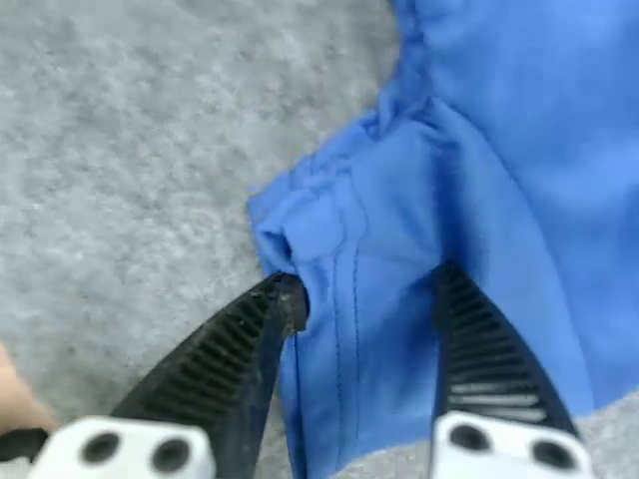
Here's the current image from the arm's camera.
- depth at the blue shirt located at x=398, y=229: 0.125 meters.
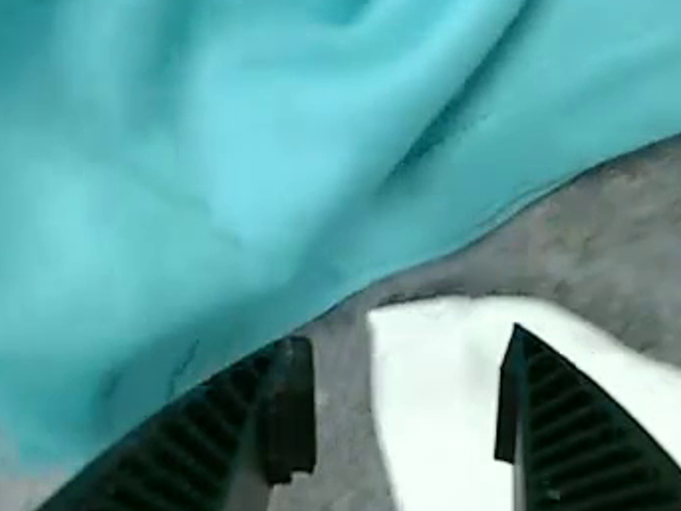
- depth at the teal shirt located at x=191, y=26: 0.131 meters.
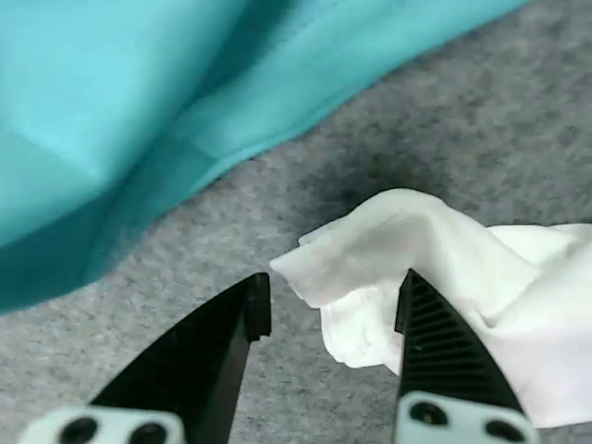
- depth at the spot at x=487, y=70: 0.100 meters.
